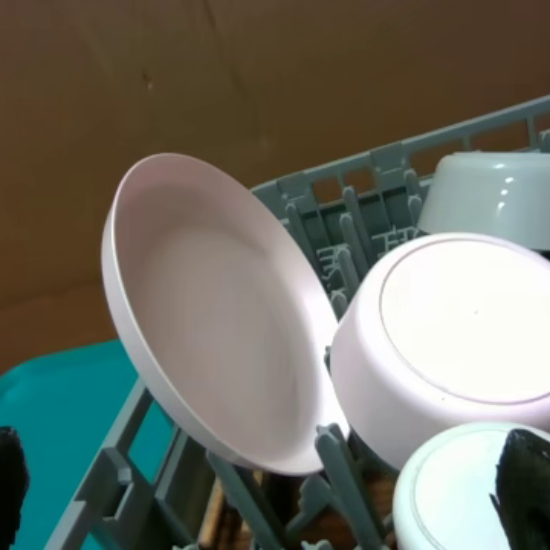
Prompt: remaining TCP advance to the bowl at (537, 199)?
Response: Around 17.6 cm forward.

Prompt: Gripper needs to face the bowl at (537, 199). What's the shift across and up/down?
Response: I'd say 14.1 cm to the right and 0.0 cm up.

